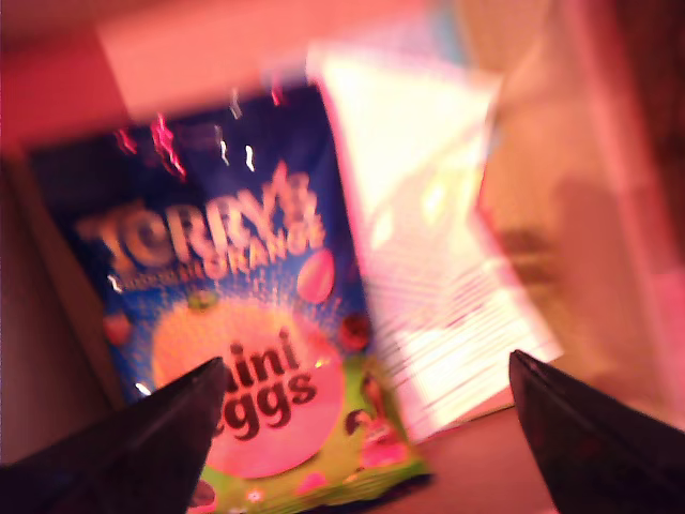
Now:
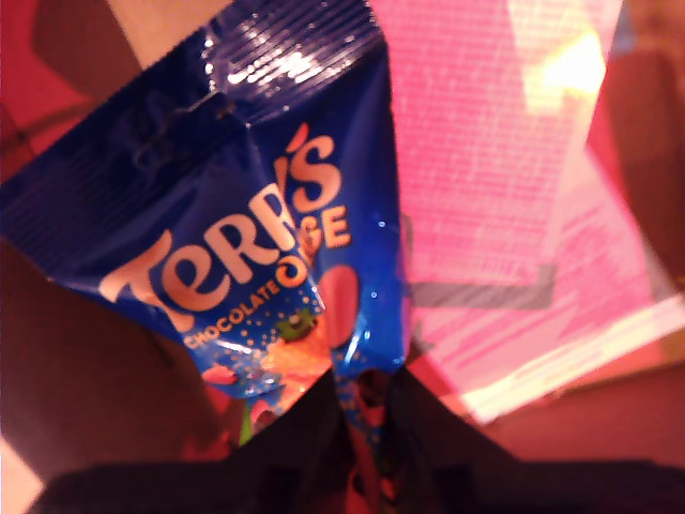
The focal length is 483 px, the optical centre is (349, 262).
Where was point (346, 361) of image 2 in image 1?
moved
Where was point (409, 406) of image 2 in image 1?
on the gripper
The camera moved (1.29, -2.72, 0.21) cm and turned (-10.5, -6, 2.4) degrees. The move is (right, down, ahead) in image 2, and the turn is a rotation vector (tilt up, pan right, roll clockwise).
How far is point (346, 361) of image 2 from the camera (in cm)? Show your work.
In image 1: it moved, so can't triangulate
Depth by eye ≈ 10.7 cm
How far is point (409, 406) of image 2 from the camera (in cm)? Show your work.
In image 1: it moves with the camera, so can't triangulate
Depth by eye ≈ 9.8 cm
